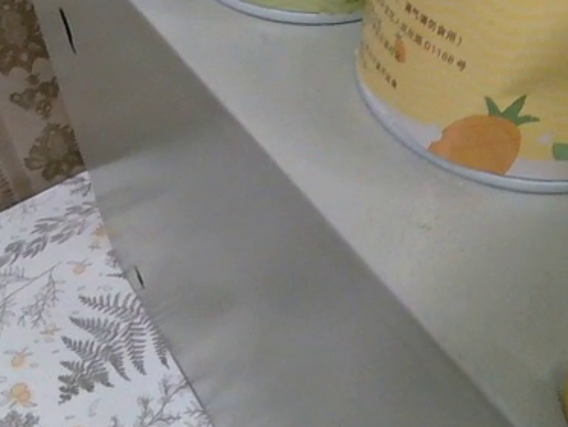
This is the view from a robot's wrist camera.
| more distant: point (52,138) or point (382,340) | point (52,138) |
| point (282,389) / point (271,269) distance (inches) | 2.7 |
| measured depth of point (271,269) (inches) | 6.5 |
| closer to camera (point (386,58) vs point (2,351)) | point (386,58) |
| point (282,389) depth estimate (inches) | 8.5 |
